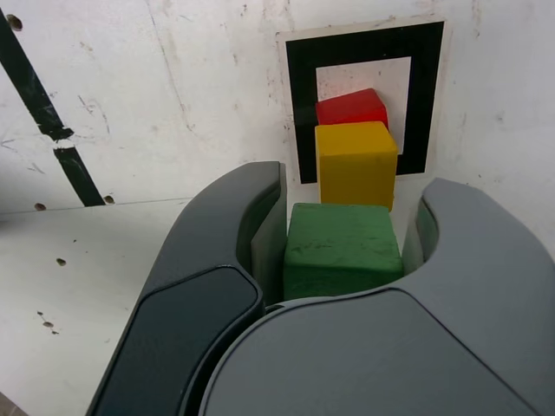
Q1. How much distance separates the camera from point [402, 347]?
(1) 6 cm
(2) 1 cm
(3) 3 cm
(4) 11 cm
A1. (1) 6 cm

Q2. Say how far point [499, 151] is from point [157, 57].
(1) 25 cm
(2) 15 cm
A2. (1) 25 cm

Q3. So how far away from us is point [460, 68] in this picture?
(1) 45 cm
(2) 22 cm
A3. (2) 22 cm

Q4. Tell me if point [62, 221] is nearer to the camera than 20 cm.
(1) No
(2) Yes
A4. (1) No

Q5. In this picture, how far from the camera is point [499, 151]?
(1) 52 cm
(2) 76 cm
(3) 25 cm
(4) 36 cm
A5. (3) 25 cm

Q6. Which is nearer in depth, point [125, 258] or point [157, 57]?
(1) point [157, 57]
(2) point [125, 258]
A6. (1) point [157, 57]

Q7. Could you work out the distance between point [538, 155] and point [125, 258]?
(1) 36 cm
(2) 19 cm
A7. (1) 36 cm

